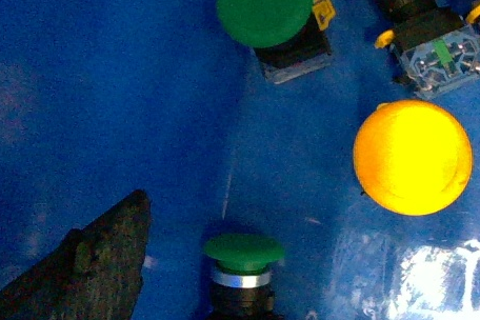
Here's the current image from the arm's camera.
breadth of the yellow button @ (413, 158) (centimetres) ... 3.9
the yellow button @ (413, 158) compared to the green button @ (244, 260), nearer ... yellow button
